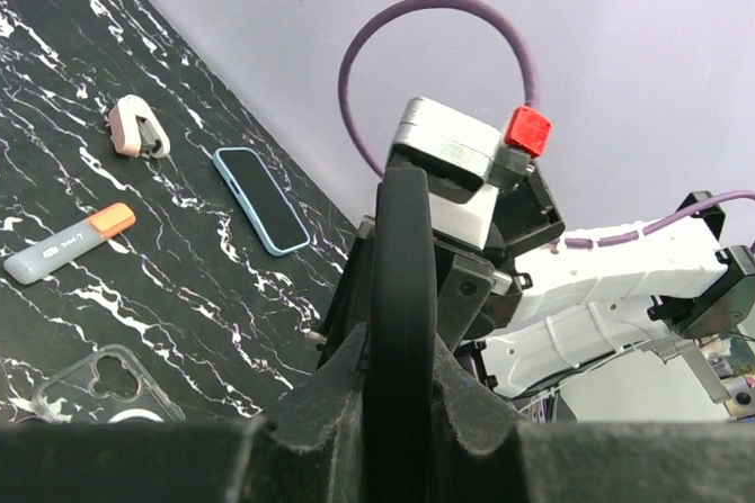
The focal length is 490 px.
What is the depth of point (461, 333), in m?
0.229
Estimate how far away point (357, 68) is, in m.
0.688
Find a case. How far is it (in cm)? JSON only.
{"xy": [89, 396], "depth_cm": 35.7}
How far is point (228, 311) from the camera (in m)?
0.500
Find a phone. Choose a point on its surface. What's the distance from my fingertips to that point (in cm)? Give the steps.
Where the fingertips would meet: pixel (397, 332), depth ≈ 14.9 cm
Phone: pixel (268, 210), depth ≈ 61.4 cm
Ahead = object depth − fingertip depth = 61.4 − 14.9 = 46.5 cm
Right of the fingertips ≈ -16.9 cm
Down from the fingertips ≈ -9.8 cm
Total distance = √(ahead² + right² + down²) = √(46.5² + (-16.9)² + (-9.8)²) = 50.4 cm
